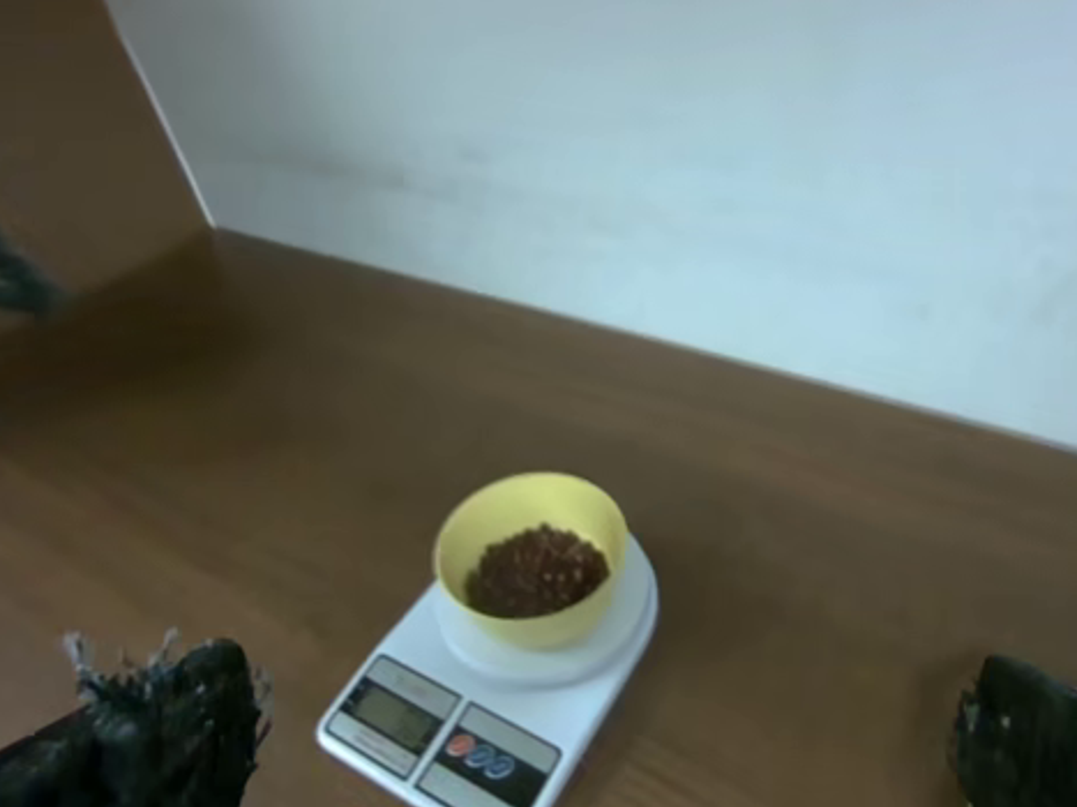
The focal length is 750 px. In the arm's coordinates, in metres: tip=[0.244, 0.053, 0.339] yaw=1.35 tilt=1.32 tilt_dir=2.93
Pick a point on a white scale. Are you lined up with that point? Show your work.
White scale: pixel (464, 720)
Going straight down, the gripper lands: below the image
Gap right in the image ≈ -0.113 m
Gap up in the image ≈ 0.181 m
Image right, in the arm's axes = (cos(yaw), sin(yaw)) = (cos(1.35), sin(1.35)) = (0.219, 0.976)
Image up, in the arm's axes = (-sin(yaw), cos(yaw)) = (-0.976, 0.219)
Move = gap right · image right + gap up · image up = -0.113 · (0.219, 0.976) + 0.181 · (-0.976, 0.219) = (-0.201, -0.071) m
Target = tip + move = (0.244, 0.053) + (-0.201, -0.071) = (0.043, -0.018) m
Length of the move = √((-0.201)² + (-0.071)²) = 0.213 m
Lined up (within 0.02 m)? 0.213 ≥ 0.02, so no
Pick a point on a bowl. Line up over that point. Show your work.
Bowl: pixel (524, 501)
Going straight down, the gripper lands: below the image
Gap right in the image ≈ -0.084 m
Gap up in the image ≈ 0.313 m
Image right, in the arm's axes = (cos(yaw), sin(yaw)) = (cos(1.35), sin(1.35)) = (0.219, 0.976)
Image up, in the arm's axes = (-sin(yaw), cos(yaw)) = (-0.976, 0.219)
Move = gap right · image right + gap up · image up = -0.084 · (0.219, 0.976) + 0.313 · (-0.976, 0.219) = (-0.324, -0.013) m
Target = tip + move = (0.244, 0.053) + (-0.324, -0.013) = (-0.080, 0.040) m
Length of the move = √((-0.324)² + (-0.013)²) = 0.324 m
Already lined up (within 0.02 m)? 0.324 ≥ 0.02, so no
